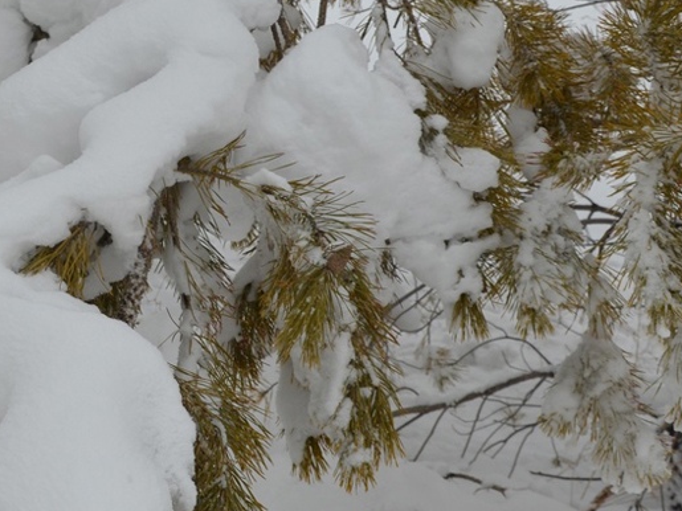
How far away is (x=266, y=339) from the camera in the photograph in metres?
1.93

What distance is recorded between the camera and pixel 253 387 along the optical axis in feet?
6.36

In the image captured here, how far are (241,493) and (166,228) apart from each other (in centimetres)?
53

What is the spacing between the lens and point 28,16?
2702 millimetres

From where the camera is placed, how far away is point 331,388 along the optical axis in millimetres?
1601

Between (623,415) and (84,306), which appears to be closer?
(84,306)

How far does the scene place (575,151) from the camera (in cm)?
181

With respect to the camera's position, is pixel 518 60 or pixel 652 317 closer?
pixel 652 317

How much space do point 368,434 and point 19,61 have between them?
178cm

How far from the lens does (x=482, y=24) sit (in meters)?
1.89

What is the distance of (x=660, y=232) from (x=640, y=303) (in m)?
0.13

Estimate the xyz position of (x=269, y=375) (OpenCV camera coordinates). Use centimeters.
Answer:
(-35, 59, 456)

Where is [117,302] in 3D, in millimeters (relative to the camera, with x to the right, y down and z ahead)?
(-392, 83, 1617)

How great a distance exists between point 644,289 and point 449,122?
537mm

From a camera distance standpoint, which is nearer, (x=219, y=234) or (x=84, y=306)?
(x=84, y=306)

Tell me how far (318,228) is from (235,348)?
0.44 metres

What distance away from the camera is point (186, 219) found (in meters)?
1.78

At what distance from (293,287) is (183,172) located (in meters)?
0.28

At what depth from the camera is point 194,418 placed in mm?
1496

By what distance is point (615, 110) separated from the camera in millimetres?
1823

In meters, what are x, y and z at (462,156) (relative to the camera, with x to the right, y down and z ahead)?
(0.23, -0.18, 1.80)
